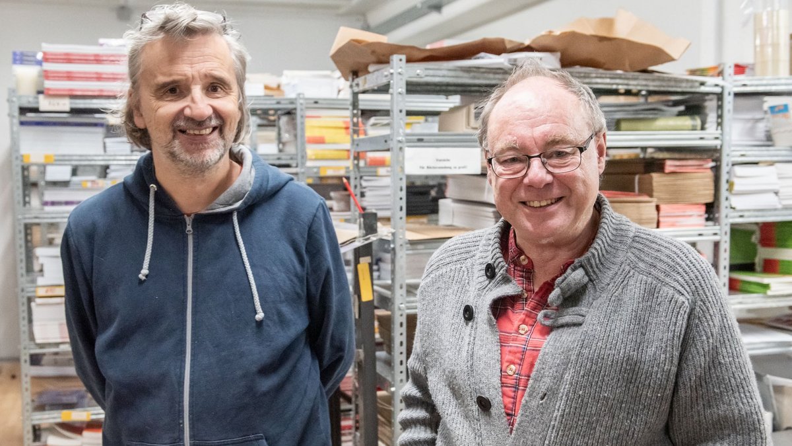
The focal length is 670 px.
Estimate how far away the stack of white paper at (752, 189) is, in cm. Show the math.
Edge pixels: (729, 187), (779, 187)
True size ≈ 21.0 cm
Size in pixels = 779 − 729 = 50 px
Distance = focal length × true size ÷ size in pixels = 670 × 21.0 ÷ 50 = 281.4 cm
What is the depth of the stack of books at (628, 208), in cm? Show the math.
Edge pixels: (601, 193), (656, 208)
True size ≈ 23.0 cm
Size in pixels = √((656 − 601)² + (208 − 193)²) = 57 px
Distance = focal length × true size ÷ size in pixels = 670 × 23.0 ÷ 57 = 270.4 cm
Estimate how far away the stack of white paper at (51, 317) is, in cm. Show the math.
Edge pixels: (49, 297), (49, 343)
True size ≈ 26.7 cm
Size in pixels = 343 − 297 = 46 px
Distance = focal length × true size ÷ size in pixels = 670 × 26.7 ÷ 46 = 388.9 cm
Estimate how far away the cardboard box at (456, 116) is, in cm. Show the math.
Edge pixels: (438, 118), (478, 118)
True size ≈ 15.1 cm
Size in pixels = 478 − 438 = 40 px
Distance = focal length × true size ÷ size in pixels = 670 × 15.1 ÷ 40 = 252.9 cm
